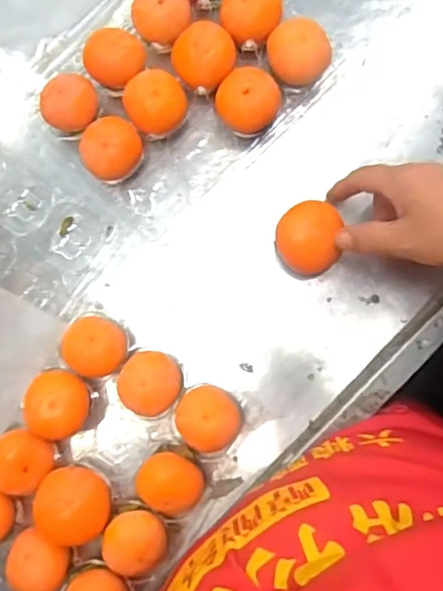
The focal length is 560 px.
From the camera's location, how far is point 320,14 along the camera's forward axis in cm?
48.2

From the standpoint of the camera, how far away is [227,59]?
44.6cm

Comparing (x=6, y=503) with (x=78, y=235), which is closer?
(x=6, y=503)

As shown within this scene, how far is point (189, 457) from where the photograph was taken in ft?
1.422

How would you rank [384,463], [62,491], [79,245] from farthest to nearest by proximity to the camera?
1. [79,245]
2. [62,491]
3. [384,463]

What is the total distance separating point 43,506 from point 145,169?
0.921ft

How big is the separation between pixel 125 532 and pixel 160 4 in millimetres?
412

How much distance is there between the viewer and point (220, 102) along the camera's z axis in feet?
1.469

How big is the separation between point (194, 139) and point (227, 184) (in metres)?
0.050

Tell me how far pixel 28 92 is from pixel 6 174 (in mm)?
75

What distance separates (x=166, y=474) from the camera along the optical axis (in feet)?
1.397

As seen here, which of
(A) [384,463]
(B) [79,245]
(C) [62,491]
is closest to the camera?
(A) [384,463]

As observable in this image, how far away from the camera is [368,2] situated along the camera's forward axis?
0.482m

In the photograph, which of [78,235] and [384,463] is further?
[78,235]

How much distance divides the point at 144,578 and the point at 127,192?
307 millimetres

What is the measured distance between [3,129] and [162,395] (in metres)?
0.276

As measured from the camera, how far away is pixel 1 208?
473mm

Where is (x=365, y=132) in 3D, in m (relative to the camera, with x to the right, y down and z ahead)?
(0.120, -0.136, 0.473)

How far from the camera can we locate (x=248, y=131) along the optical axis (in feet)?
1.476

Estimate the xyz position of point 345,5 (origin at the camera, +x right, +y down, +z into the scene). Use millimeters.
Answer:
(106, -248, 483)

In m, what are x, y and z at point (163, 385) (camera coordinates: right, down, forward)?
(-0.045, 0.068, 0.425)

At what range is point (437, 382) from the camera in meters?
0.692

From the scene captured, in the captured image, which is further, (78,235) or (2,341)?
(78,235)
